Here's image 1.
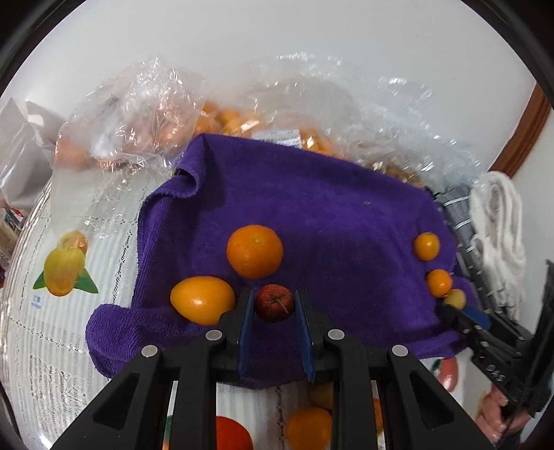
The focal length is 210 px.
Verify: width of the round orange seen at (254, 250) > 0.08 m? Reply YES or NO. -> NO
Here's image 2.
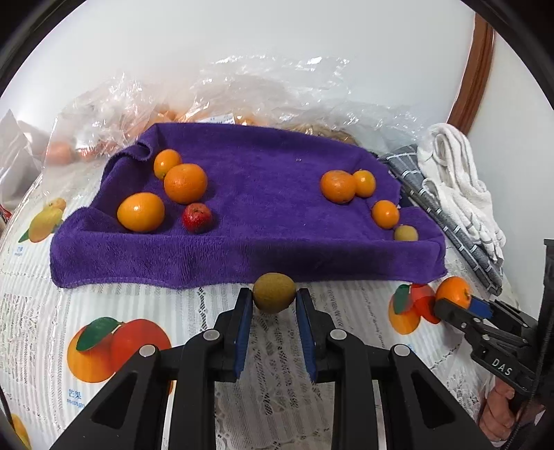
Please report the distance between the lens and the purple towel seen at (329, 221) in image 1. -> I'd estimate 0.210 m.
